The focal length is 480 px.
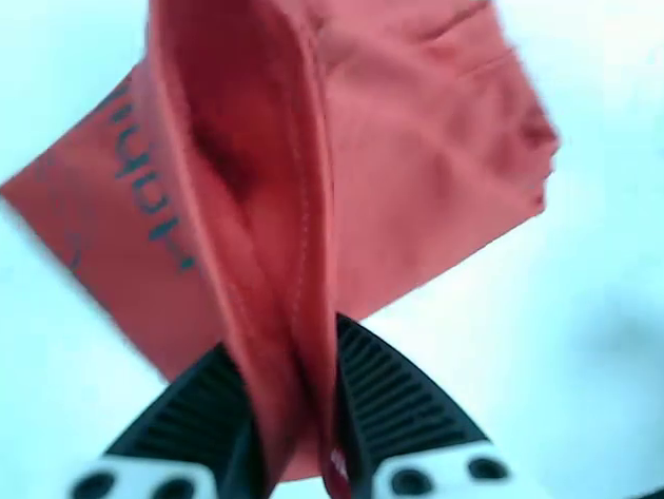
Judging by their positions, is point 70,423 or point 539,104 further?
point 70,423

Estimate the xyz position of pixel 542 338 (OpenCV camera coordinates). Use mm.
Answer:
(90, 38, 208)

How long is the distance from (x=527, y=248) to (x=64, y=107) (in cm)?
17.9

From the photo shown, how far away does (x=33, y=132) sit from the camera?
0.563 ft

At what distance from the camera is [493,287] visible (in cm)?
19.7

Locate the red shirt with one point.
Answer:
(420, 155)

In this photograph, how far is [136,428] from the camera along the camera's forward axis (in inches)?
3.39

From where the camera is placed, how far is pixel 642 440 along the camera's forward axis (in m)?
0.23

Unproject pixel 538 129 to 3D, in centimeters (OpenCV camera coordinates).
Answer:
(7.2, -4.2, 16.9)

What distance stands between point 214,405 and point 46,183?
0.425 feet

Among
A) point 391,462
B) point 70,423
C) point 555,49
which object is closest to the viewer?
point 391,462

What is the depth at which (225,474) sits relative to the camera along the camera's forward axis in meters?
0.08

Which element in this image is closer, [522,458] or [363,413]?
[363,413]

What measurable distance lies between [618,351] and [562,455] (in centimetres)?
6.4

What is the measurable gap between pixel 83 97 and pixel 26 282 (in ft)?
0.28

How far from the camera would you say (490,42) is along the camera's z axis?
158mm

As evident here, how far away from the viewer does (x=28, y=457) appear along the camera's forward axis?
0.790 feet

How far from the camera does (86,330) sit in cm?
21.0
